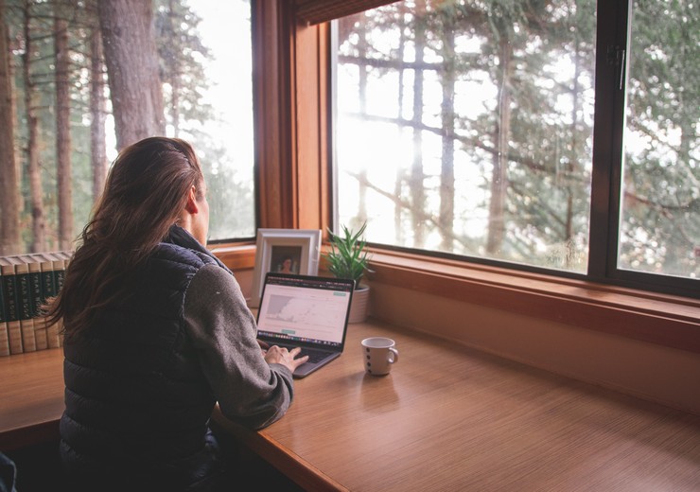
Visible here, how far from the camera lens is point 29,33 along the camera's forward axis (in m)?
1.98

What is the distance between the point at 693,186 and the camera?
144cm

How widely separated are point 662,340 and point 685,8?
2.68 ft

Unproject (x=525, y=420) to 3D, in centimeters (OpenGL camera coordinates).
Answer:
(38, -38, -124)

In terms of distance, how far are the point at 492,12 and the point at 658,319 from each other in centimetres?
112

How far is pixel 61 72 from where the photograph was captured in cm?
206

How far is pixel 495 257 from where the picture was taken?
6.43ft

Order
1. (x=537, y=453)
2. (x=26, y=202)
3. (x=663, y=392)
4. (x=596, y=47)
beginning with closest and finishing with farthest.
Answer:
(x=537, y=453) < (x=663, y=392) < (x=596, y=47) < (x=26, y=202)

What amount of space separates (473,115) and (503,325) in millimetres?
753

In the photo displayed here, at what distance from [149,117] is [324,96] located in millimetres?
769

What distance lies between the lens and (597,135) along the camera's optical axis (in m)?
1.60

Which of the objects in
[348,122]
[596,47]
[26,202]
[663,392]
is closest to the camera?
[663,392]

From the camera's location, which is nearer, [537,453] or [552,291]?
[537,453]

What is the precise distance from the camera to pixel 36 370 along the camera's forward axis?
163 cm

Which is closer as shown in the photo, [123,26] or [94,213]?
[94,213]

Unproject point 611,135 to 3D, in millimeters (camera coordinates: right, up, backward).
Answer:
(718, 303, -1563)

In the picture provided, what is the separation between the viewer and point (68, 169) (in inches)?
83.4

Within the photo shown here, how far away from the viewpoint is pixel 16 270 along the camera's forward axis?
177cm

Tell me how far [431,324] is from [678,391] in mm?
778

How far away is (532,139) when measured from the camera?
5.96ft

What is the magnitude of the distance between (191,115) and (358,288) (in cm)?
102

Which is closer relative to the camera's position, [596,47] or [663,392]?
[663,392]

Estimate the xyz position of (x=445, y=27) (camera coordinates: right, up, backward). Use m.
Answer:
(0.34, 0.78, -2.04)
